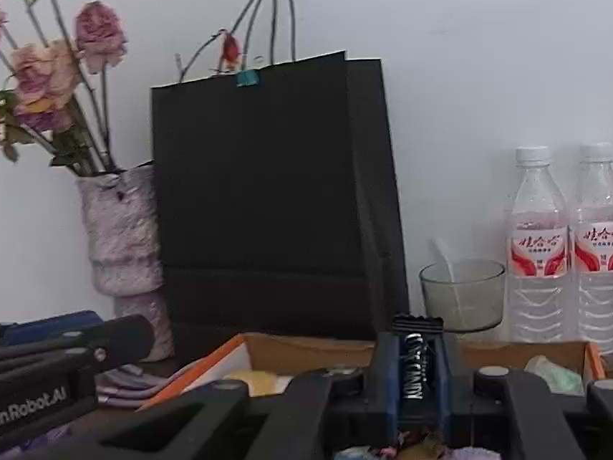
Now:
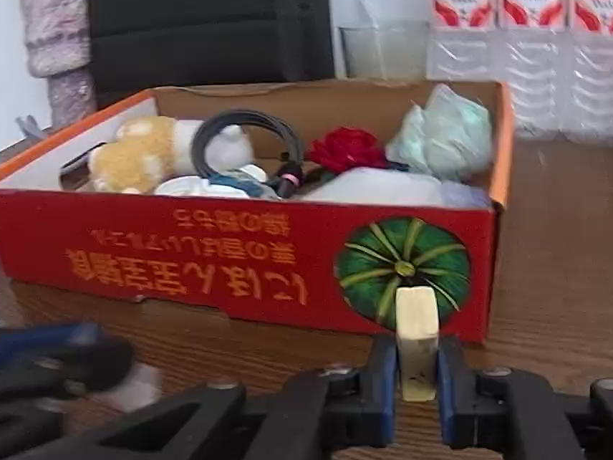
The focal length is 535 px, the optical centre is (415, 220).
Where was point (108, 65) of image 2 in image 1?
[186, 300]
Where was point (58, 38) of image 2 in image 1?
[127, 261]
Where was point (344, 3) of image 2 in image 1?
[417, 244]
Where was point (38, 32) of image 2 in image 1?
[105, 252]
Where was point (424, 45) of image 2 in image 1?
[500, 290]
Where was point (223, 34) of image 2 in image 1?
[310, 286]
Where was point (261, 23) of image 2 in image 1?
[350, 280]
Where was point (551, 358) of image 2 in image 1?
out of view
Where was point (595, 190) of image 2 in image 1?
out of view
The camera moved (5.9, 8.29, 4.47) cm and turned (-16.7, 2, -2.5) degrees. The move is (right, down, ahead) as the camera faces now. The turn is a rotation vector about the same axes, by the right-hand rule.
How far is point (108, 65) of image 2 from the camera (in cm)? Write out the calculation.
In image 1: (186, 300)
Lens distortion: too large to triangulate
Depth by eye ≈ 49.1 cm
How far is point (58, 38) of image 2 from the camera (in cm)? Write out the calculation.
In image 1: (127, 261)
Lens distortion: too large to triangulate
Depth by eye ≈ 48.9 cm
